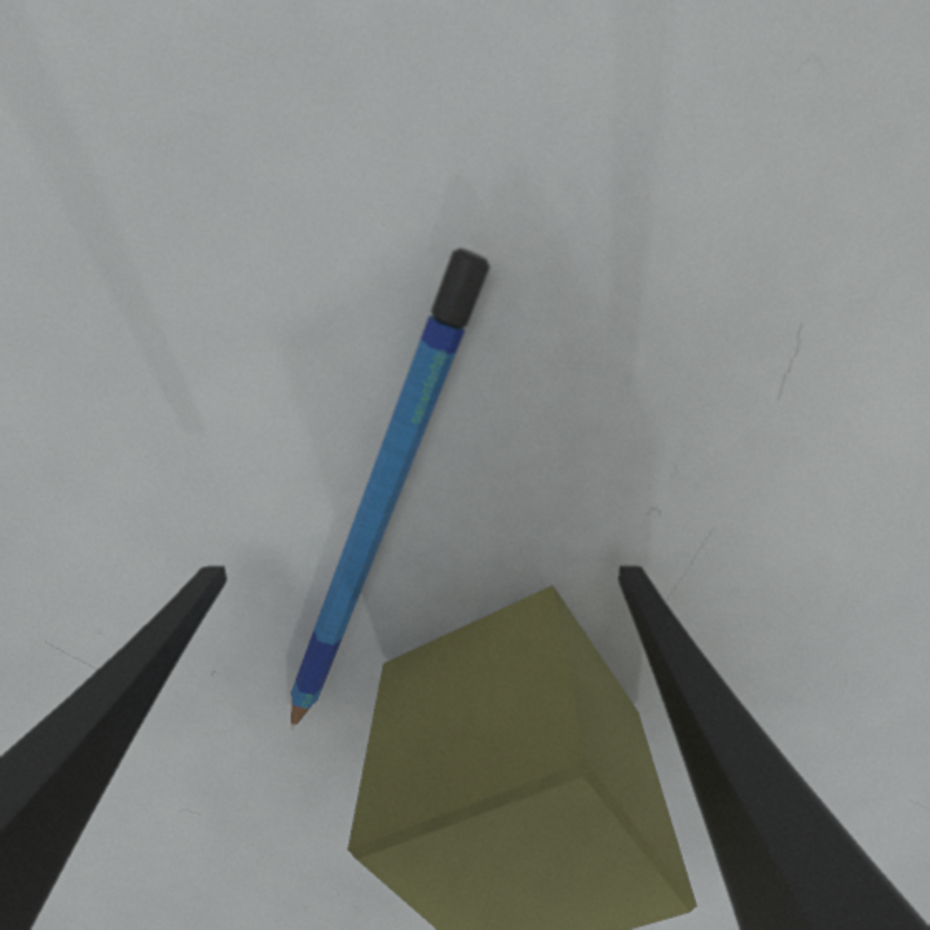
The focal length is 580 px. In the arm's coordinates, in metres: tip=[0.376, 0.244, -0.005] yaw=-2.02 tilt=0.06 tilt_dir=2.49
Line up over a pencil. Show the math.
Pencil: pixel (391, 467)
Where the gripper would land: (427, 532)
Error right in the picture ≈ -0.006 m
Error up in the picture ≈ 0.020 m
Picture right, in the arm's axes = (cos(yaw), sin(yaw)) = (cos(-2.02), sin(-2.02)) = (-0.434, -0.901)
Picture up, in the arm's axes = (-sin(yaw), cos(yaw)) = (0.901, -0.434)
Move = error right × picture right + error up × picture up = -0.006 × (-0.434, -0.901) + 0.020 × (0.901, -0.434) = (0.021, -0.003) m
Target = tip + move = (0.376, 0.244) + (0.021, -0.003) = (0.397, 0.241) m
Distance to move = √(0.021² + (-0.003)²) = 0.021 m
Already lined up (within 0.02 m)? 0.021 ≥ 0.02, so no
